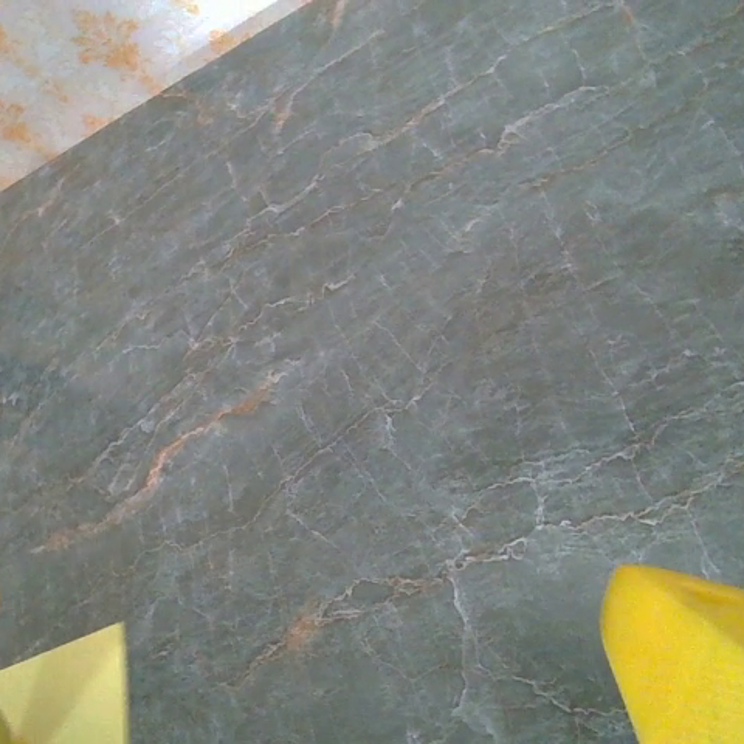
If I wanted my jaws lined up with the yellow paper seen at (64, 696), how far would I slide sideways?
My estimate is 11 cm left.
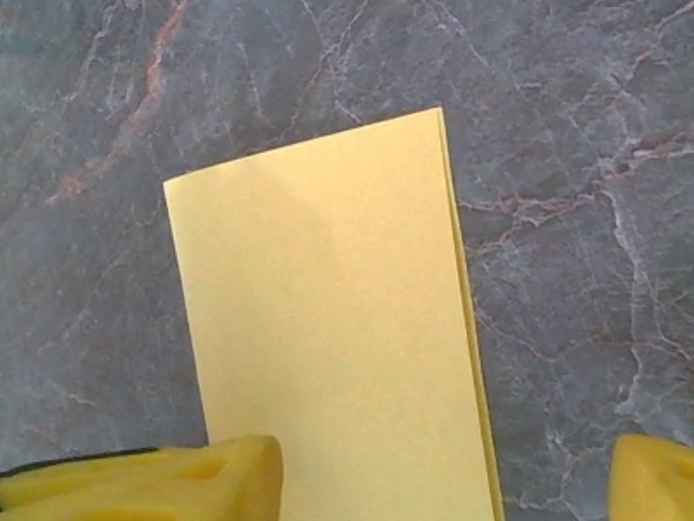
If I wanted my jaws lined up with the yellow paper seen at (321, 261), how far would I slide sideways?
My estimate is 3 cm left.
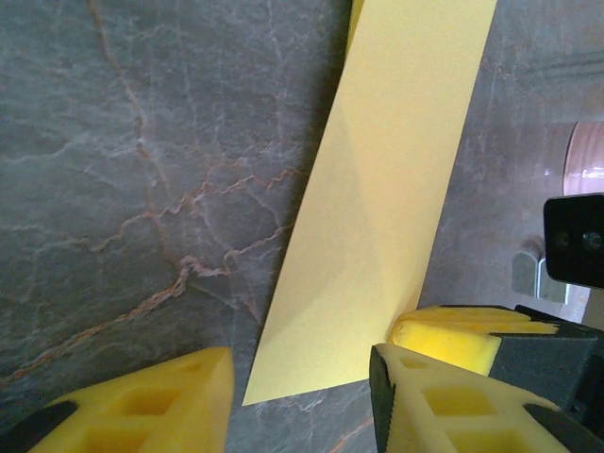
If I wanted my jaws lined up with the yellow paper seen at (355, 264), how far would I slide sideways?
My estimate is 2 cm right.
